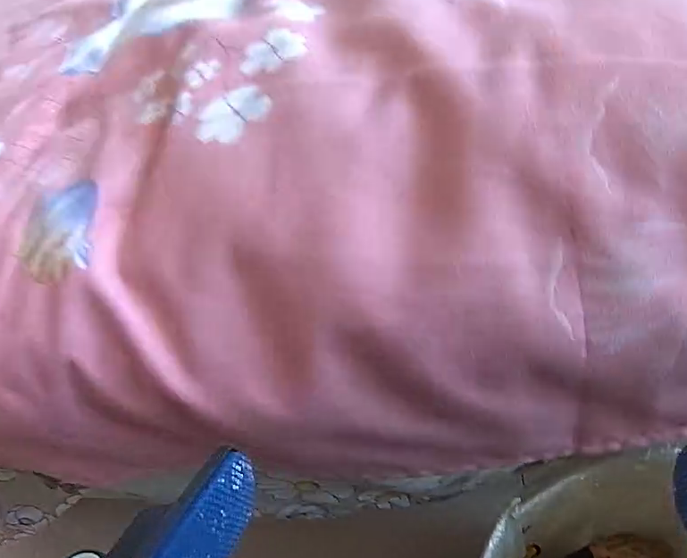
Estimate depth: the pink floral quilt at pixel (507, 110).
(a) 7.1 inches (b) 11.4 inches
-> (a) 7.1 inches
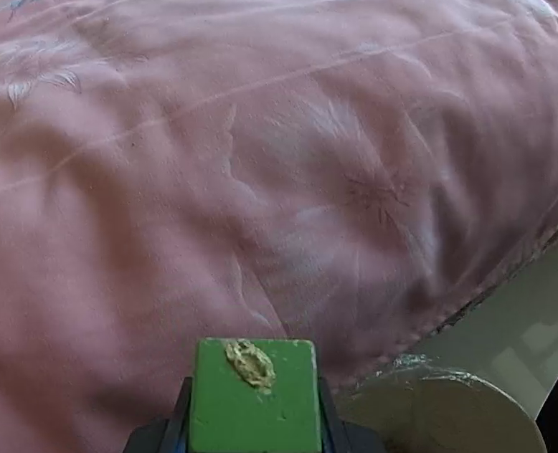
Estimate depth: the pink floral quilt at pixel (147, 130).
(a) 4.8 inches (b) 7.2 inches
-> (b) 7.2 inches
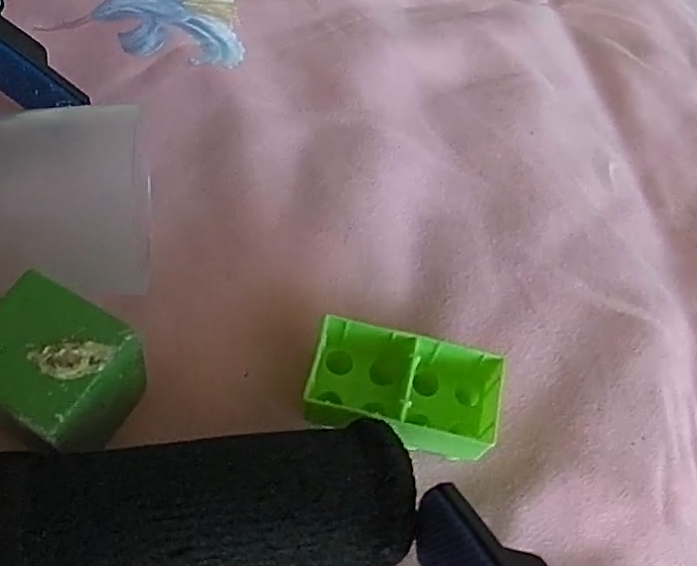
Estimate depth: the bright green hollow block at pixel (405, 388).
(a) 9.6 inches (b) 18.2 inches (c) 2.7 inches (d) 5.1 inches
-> (d) 5.1 inches
